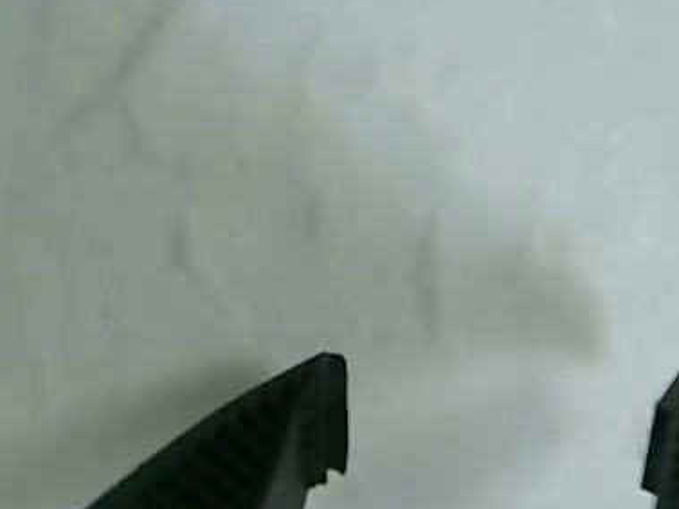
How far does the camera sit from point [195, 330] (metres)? 0.136 m
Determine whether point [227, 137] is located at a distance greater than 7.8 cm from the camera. yes
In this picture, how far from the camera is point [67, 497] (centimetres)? 13.6 cm
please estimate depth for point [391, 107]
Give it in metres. 0.137 m
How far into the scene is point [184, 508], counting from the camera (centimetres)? 9.5 cm
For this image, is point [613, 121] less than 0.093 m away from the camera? no
